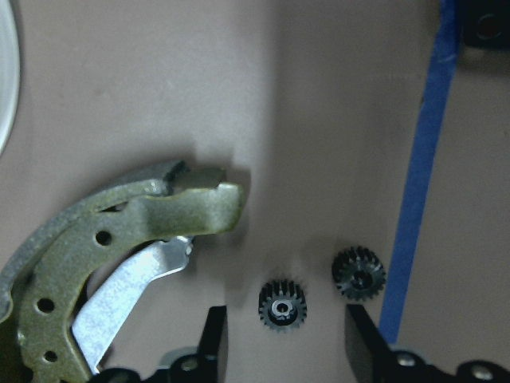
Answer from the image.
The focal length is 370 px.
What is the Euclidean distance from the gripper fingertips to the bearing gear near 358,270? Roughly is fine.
4 cm.
